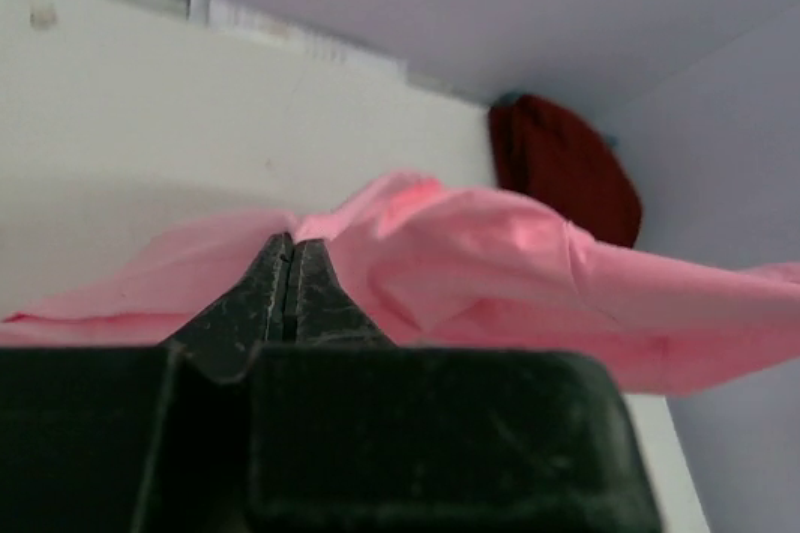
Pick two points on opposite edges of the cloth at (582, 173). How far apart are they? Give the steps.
Physical size: about 26.2 cm
Opposite edges: (490, 125), (640, 204)
Apparent size = sqrt((640 - 490)^2 + (204 - 125)^2) = 170 px
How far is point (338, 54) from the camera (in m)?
0.798
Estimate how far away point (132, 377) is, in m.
0.035
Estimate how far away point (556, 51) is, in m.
0.864
